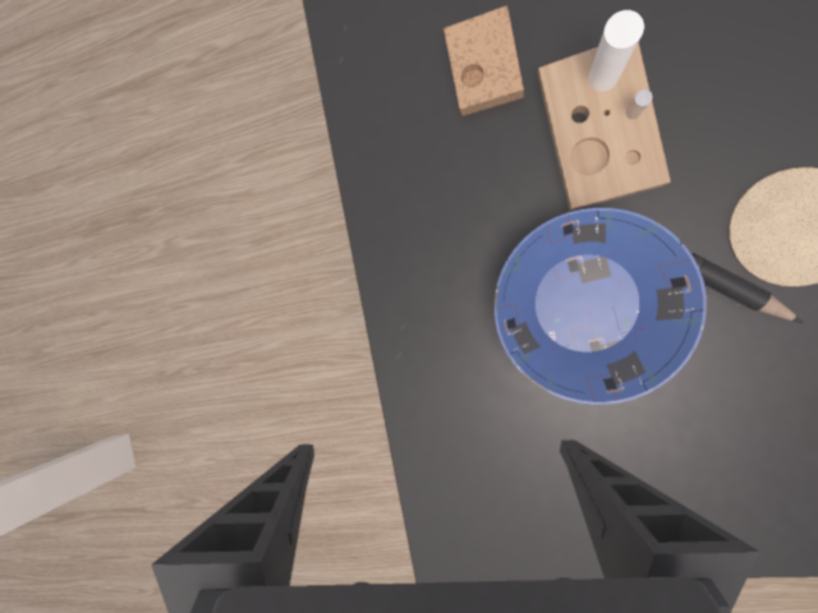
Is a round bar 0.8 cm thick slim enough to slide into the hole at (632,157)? Yes.
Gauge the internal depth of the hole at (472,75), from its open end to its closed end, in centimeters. Approximately 1.2 cm.
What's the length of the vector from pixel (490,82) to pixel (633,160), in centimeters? Approximately 13.4 cm.
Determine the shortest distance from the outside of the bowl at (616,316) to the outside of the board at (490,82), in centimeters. Approximately 11.6 cm.
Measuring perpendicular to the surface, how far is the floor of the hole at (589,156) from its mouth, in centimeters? Approximately 0.8 cm.
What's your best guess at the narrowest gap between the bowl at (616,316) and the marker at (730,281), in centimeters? Approximately 2.0 cm.
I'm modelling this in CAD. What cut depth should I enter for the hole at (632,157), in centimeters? Approximately 0.6 cm.
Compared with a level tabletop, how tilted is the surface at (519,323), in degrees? Approximately 55 degrees.
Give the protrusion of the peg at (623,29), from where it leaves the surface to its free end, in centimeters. Approximately 6.9 cm.
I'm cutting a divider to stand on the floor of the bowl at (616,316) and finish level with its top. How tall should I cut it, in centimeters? Approximately 4.5 cm.
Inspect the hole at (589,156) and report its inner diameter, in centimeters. Approximately 3.0 cm.
